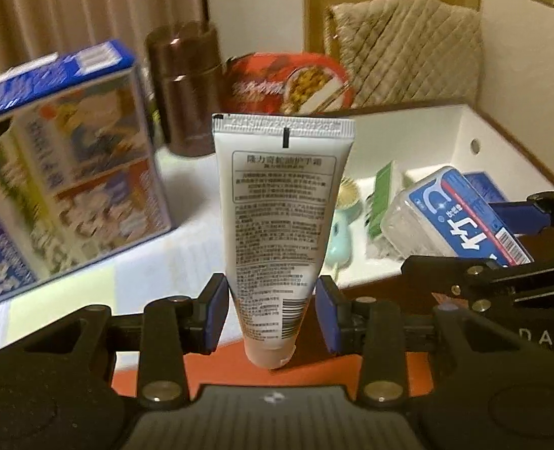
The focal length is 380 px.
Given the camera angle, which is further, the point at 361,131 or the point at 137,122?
the point at 361,131

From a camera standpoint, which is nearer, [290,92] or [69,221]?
[69,221]

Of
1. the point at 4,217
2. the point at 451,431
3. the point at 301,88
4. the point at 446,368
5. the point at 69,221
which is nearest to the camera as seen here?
the point at 451,431

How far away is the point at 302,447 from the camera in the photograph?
0.167 ft

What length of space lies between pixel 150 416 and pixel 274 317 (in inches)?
3.93

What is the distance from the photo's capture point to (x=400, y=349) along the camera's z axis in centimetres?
7.7

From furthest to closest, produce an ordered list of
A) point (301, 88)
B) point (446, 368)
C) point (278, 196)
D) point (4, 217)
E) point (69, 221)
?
point (301, 88) → point (69, 221) → point (4, 217) → point (278, 196) → point (446, 368)

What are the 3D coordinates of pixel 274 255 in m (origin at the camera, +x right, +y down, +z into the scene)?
(-0.001, 0.011, 0.134)

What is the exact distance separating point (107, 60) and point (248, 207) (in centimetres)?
28.3

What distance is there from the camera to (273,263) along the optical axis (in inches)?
5.37

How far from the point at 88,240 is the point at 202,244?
136 mm

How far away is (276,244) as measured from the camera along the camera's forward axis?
13.0 cm

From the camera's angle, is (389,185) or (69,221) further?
(389,185)

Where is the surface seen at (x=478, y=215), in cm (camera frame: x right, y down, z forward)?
(10.3, -0.3, 17.3)

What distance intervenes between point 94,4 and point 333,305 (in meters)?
1.403

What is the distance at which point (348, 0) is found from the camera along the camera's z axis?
616 mm

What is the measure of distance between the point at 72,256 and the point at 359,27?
1.952 feet

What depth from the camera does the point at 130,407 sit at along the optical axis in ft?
0.193

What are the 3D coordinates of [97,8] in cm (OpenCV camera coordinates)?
(-64.5, -75.9, 107.9)

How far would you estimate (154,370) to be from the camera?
0.226 feet

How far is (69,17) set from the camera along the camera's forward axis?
3.498 ft

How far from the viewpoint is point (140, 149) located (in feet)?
1.204

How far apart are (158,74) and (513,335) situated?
52.6cm
